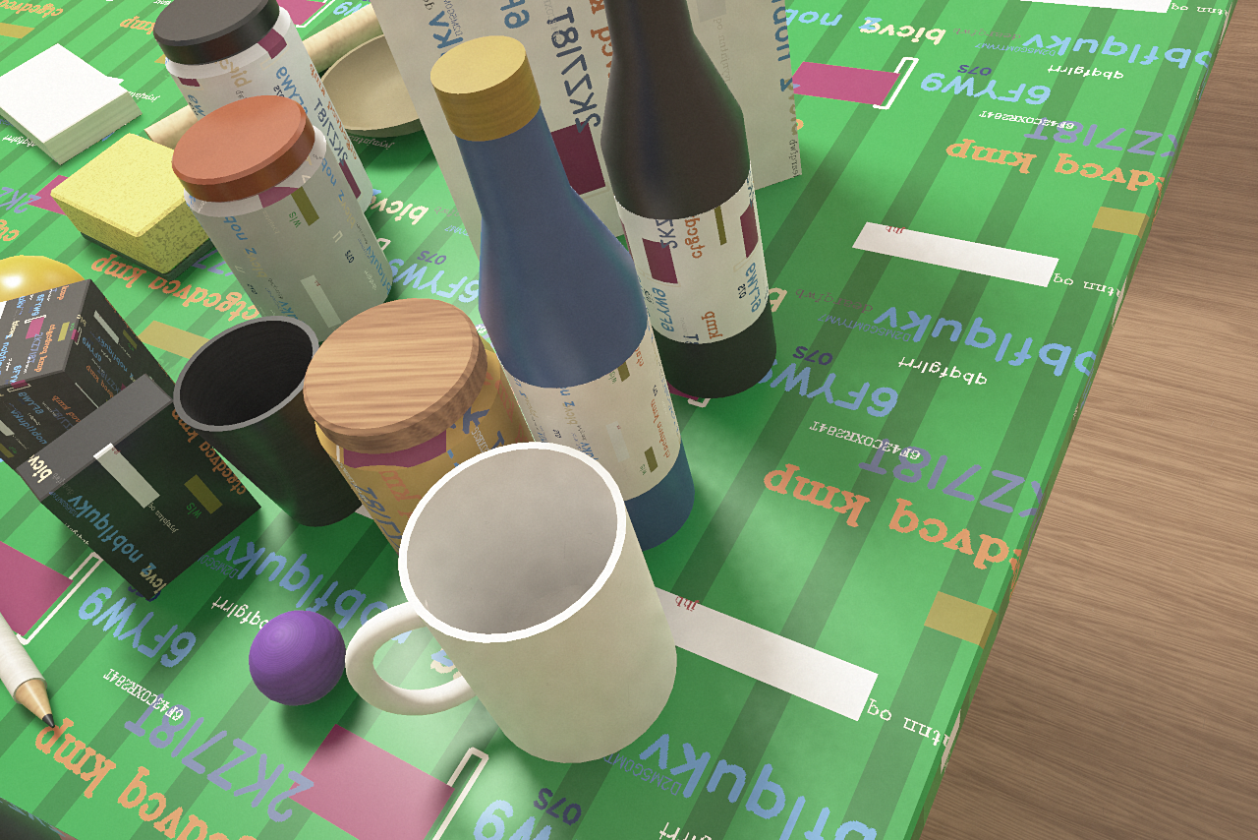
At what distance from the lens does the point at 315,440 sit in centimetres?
47.6

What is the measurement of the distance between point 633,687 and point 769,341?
195 millimetres

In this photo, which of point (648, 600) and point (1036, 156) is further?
point (1036, 156)

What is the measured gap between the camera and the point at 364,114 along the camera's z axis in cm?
74.8

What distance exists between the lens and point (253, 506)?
0.533 m

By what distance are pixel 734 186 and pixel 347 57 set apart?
1.445ft

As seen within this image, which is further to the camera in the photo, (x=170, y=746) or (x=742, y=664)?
(x=170, y=746)

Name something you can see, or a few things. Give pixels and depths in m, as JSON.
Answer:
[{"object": "cup", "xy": [275, 438], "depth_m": 0.460}]

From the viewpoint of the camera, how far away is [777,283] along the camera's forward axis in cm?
56.3

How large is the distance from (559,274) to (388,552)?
8.05 inches

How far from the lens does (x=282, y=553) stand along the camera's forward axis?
20.32 inches

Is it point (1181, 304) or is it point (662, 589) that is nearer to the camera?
point (662, 589)

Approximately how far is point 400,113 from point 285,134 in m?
0.220

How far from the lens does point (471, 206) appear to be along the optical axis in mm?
573

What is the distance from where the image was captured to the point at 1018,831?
4.092 feet

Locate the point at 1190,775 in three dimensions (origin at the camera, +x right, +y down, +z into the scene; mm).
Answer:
(663, 419, 1247)

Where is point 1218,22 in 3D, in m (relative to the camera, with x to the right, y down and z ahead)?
(0.349, -0.235, 0.626)

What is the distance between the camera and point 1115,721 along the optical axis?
4.278 ft
